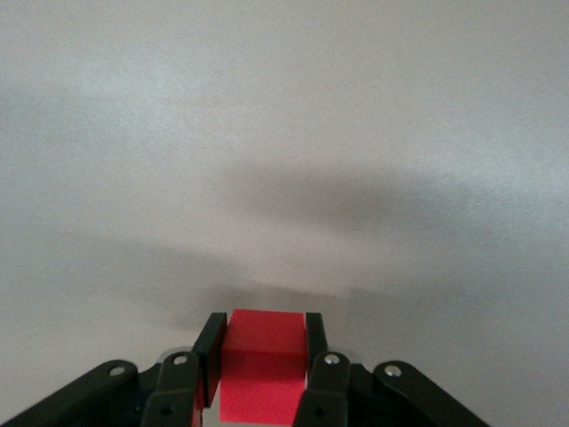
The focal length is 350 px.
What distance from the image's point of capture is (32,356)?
218 millimetres

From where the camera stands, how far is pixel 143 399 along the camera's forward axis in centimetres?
10.5

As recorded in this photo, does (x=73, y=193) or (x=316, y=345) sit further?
(x=73, y=193)

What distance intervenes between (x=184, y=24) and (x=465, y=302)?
220mm

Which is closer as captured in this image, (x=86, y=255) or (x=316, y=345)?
(x=316, y=345)

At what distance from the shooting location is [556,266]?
19.2 centimetres

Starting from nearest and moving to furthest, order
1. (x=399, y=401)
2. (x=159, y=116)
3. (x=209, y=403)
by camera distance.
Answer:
(x=399, y=401), (x=209, y=403), (x=159, y=116)

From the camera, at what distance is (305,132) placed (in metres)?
0.188

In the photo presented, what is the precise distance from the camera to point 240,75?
0.597 feet

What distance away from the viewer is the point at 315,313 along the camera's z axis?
0.155 meters

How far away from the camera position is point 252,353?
0.468ft

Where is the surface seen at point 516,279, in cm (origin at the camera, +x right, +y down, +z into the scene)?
(13.2, 3.6, 19.6)

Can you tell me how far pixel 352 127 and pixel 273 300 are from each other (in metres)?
0.110

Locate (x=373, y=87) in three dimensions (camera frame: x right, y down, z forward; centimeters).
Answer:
(4.6, -6.8, 18.1)

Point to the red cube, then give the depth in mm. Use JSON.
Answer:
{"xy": [262, 368], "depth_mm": 143}

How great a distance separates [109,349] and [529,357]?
256 millimetres

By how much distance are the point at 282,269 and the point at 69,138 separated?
0.141 meters

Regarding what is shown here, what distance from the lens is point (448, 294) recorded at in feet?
0.667
